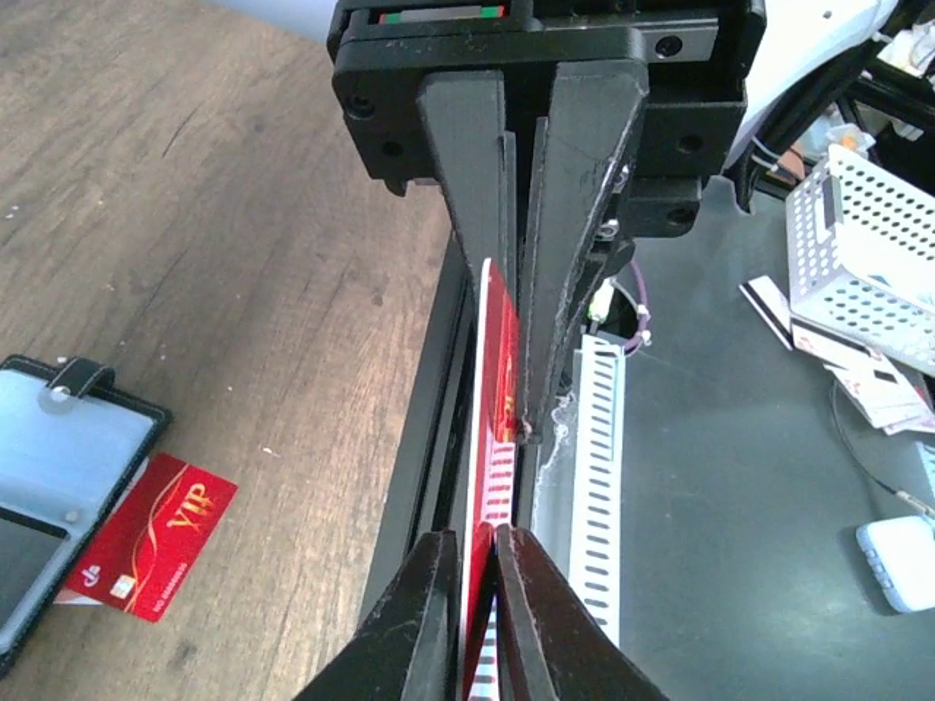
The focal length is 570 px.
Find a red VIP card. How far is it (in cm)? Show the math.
Position in the image: (151, 541)
Opposite edges: (112, 514), (193, 562)
Apparent span = sqrt((193 - 112)^2 + (562 - 514)^2) = 94 px
True span: about 5.4 cm
Distance = focal length * true span / apparent span = 570 * 5.4 / 94 = 32.7 cm
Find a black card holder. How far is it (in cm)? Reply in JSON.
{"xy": [76, 434], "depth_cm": 33.2}
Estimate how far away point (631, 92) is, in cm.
11.9
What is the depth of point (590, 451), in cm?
44.8
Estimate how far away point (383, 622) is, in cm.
6.3
